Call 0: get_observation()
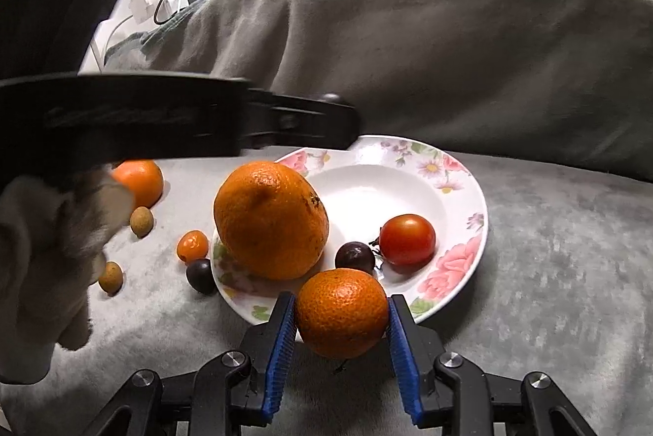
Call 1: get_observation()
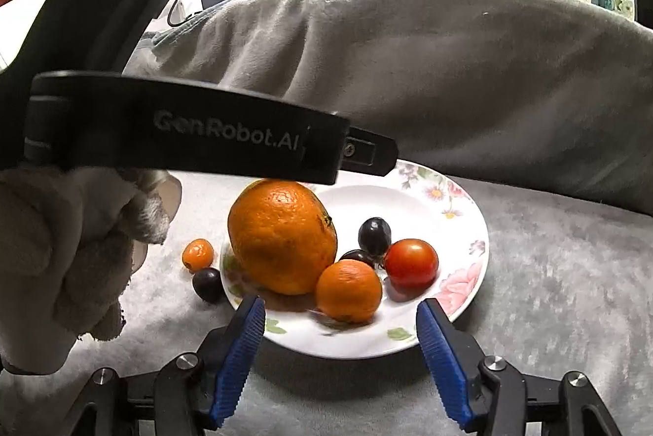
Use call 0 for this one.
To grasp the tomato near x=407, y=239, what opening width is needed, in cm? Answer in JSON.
{"result_cm": 3.3}
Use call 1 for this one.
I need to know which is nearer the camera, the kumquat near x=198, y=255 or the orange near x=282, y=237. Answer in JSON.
{"result": "orange"}
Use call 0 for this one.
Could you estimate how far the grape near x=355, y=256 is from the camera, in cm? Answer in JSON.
{"result_cm": 17.4}
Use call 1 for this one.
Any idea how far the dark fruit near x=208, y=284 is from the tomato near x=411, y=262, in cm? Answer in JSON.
{"result_cm": 13.6}
